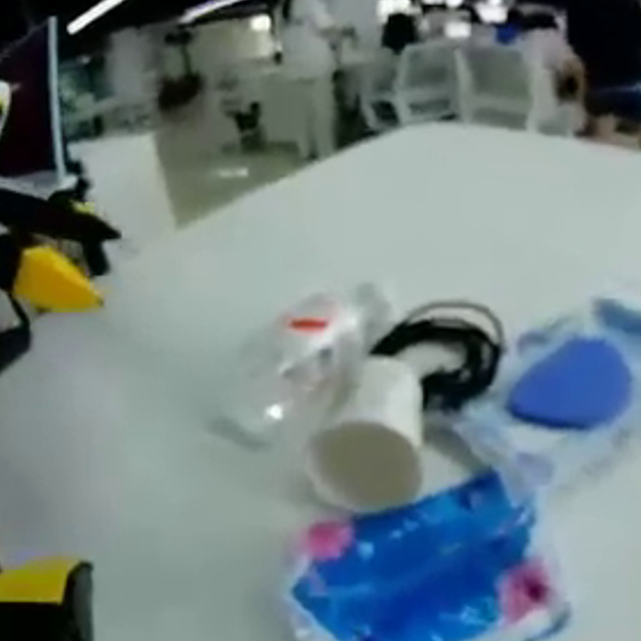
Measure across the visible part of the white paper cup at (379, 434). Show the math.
True size ~ 5.7 cm
Edges: (315, 434), (421, 434)
Size in the image = 421 - 315 = 106 px
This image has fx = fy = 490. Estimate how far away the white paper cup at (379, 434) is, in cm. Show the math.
Distance = focal length * true size / size in the image = 490 * 5.7 / 106 = 26.3 cm
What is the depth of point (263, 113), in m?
4.020
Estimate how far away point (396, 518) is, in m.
0.273
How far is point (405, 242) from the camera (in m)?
0.570
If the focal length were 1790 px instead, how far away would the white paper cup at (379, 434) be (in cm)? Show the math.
Distance = focal length * true size / size in the image = 1790 * 5.7 / 106 = 96.3 cm
